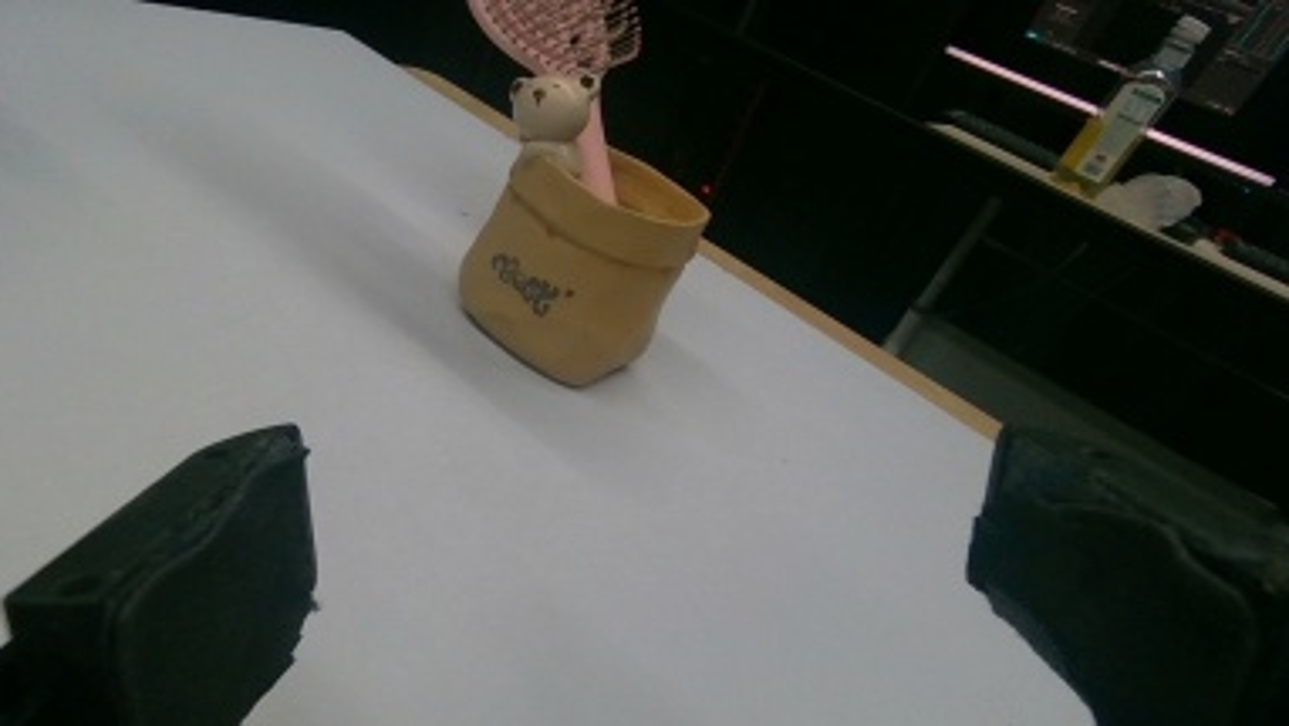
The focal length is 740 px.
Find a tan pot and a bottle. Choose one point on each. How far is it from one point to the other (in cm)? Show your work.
Tan pot: pixel (571, 268), depth ≈ 27.0 cm
Bottle: pixel (1111, 133), depth ≈ 107.5 cm
Offset in the image plane ≈ 86.1 cm
Depth offset = 107.5 - 27.0 = 80.5 cm
Total distance = sqrt(offset in the image plane^2 + depth offset^2) = sqrt(86.1^2 + 80.5^2) = 117.9 cm
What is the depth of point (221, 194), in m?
0.32
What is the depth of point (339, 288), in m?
0.29
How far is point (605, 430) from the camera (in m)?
0.28
